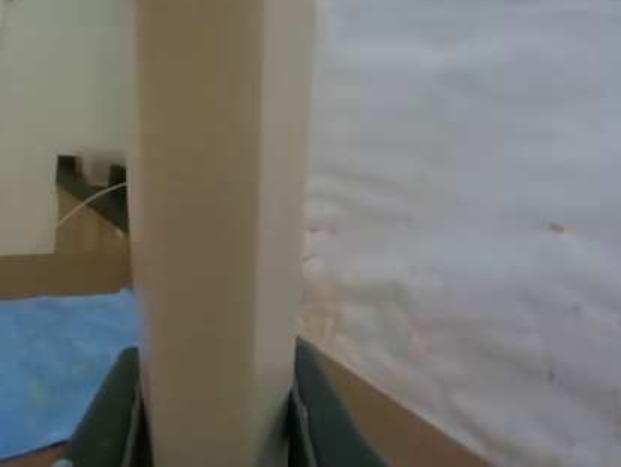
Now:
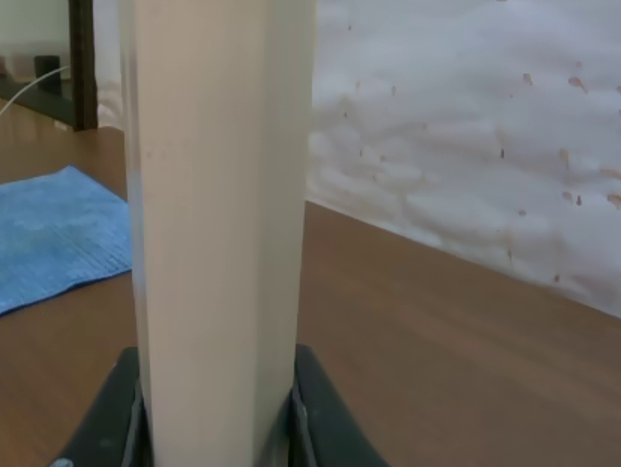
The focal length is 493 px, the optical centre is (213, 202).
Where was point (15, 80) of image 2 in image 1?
[90, 182]
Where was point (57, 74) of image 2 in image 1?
[128, 184]
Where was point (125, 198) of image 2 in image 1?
hidden
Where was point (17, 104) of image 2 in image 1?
[89, 207]
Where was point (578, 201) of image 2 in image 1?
out of view
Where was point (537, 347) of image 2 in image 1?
out of view
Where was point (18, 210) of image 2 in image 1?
[79, 330]
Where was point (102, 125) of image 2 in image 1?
hidden
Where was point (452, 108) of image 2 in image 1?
[502, 318]
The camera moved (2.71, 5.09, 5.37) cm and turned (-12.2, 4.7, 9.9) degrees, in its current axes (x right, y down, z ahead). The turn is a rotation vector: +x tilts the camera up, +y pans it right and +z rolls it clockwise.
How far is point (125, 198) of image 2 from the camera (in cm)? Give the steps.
In image 1: hidden, so can't triangulate
Estimated depth ≈ 62.4 cm
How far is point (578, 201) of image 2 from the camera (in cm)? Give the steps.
In image 1: out of view, so can't triangulate
Estimated depth ≈ 41.3 cm
